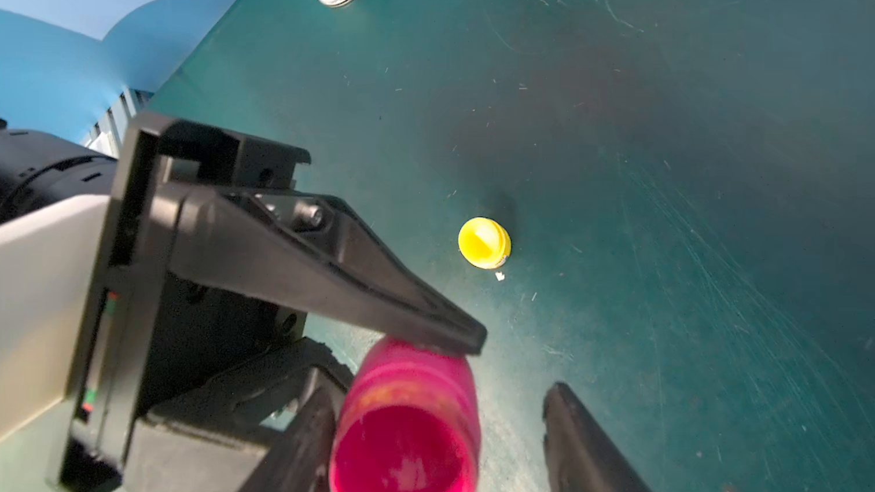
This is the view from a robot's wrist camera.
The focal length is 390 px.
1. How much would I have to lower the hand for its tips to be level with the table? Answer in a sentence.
I'd estimate 20.1 centimeters.
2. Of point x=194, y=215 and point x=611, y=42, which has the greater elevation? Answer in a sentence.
It's point x=194, y=215.
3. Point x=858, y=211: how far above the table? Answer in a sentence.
It's 0.0 centimeters up.
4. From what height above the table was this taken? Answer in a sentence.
The camera is at 29.9 centimeters.
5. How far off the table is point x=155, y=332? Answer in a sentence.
Its height is 22.6 centimeters.
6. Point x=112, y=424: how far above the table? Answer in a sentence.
Its height is 22.5 centimeters.
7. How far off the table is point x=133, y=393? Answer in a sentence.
It's 22.5 centimeters up.
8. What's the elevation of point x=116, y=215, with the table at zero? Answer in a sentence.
Its height is 23.5 centimeters.
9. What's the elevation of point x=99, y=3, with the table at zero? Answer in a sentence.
Its height is 8.8 centimeters.
